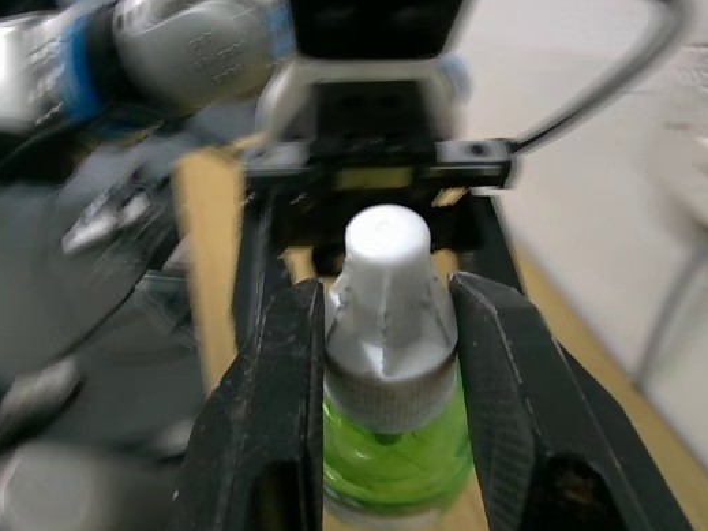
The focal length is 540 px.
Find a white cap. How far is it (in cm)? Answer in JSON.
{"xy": [389, 313], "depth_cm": 8.6}
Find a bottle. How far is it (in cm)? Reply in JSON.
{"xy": [399, 460], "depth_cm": 10.3}
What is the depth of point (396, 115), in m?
0.157
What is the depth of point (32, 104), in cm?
25.1
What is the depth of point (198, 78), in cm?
23.6
